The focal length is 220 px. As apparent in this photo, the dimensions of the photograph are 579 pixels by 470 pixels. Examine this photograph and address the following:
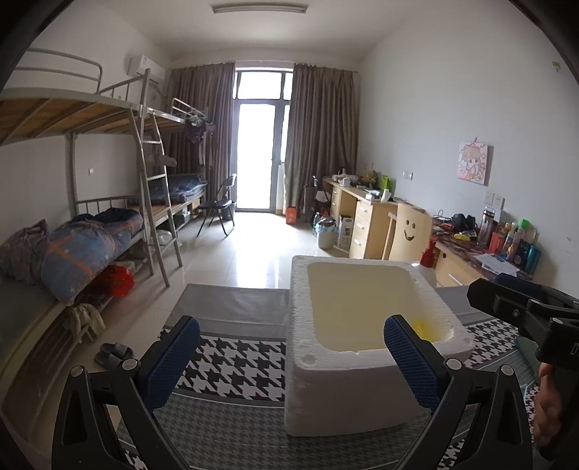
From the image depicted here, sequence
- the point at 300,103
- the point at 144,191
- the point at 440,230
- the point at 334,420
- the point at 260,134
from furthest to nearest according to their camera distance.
the point at 260,134, the point at 300,103, the point at 144,191, the point at 440,230, the point at 334,420

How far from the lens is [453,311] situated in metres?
0.428

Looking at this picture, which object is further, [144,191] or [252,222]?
[252,222]

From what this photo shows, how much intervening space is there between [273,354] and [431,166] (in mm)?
2026

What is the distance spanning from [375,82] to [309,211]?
2.260 metres

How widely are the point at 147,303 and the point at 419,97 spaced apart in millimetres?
3037

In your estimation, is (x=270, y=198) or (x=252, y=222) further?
(x=270, y=198)

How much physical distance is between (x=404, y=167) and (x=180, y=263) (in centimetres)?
248.1

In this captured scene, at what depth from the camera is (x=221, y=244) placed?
2489 mm

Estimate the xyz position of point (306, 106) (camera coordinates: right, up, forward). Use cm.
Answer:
(24.9, 232.2, 301.4)

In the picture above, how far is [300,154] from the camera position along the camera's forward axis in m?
3.335

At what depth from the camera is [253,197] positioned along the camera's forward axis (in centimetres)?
373.6

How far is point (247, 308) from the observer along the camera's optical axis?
1.382ft

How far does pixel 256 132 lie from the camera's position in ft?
10.825

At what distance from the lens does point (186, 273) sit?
185.3cm

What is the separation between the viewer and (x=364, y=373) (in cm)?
13.5

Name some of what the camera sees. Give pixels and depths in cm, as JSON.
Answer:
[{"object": "black-and-white houndstooth cloth", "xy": [232, 365], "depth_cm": 29.2}, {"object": "bright balcony door", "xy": [257, 145], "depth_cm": 339.0}]

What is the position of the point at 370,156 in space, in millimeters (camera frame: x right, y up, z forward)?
(1145, 1377, 2854)
